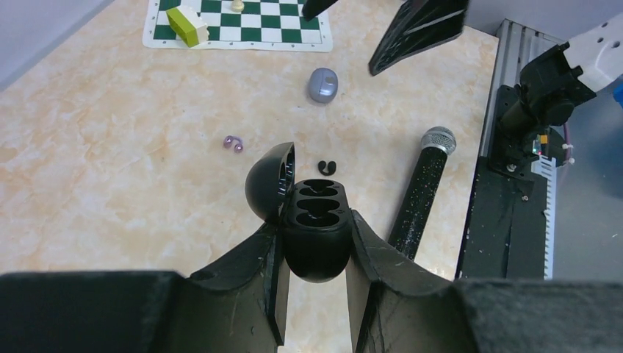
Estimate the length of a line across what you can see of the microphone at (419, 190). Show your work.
Physical span ~ 3.8 cm
Edge pixels: (408, 186), (434, 195)
Span in pixels = sqrt((434 - 408)**2 + (195 - 186)**2) = 28 px
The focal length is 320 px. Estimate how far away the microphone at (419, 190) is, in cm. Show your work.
Distance = focal length * physical span / span in pixels = 320 * 3.8 / 28 = 43.4 cm
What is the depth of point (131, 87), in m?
0.497
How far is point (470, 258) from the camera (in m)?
0.441
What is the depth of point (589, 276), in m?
0.449
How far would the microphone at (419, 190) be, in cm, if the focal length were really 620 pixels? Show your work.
Distance = focal length * physical span / span in pixels = 620 * 3.8 / 28 = 84.1 cm
